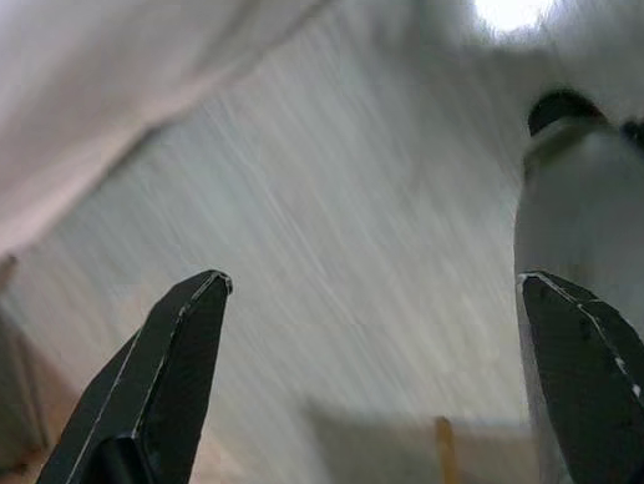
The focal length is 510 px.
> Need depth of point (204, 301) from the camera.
9.6 cm
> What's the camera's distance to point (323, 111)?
62.7 cm
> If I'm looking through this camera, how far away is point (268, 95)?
64.2 cm
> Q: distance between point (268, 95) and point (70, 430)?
61.2 cm
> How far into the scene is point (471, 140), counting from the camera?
58.4 cm
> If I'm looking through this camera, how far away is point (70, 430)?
6.9 cm
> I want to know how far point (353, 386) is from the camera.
86.6 cm
